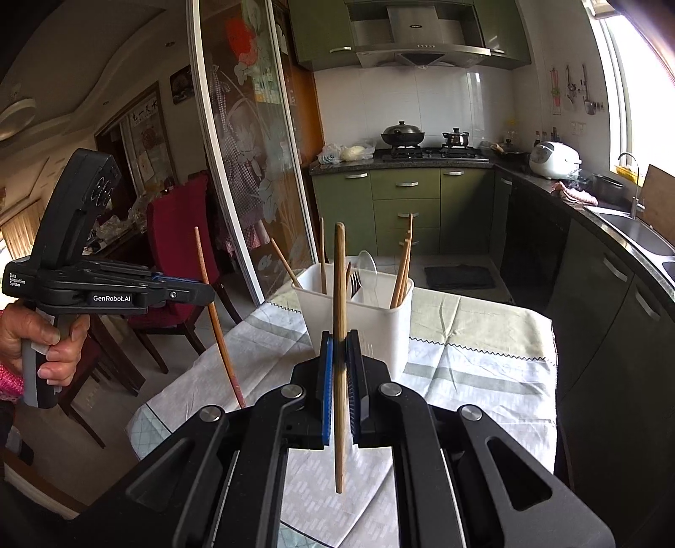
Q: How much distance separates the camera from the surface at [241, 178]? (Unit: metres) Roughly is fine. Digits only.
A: 0.95
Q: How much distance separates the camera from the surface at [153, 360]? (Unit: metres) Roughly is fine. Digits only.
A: 1.44
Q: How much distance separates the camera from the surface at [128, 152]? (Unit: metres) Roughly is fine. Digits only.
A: 2.40
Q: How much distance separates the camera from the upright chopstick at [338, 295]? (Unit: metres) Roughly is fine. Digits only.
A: 0.14
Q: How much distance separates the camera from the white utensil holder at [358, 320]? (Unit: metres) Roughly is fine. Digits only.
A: 0.29
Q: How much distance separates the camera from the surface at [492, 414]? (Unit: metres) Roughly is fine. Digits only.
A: 0.27
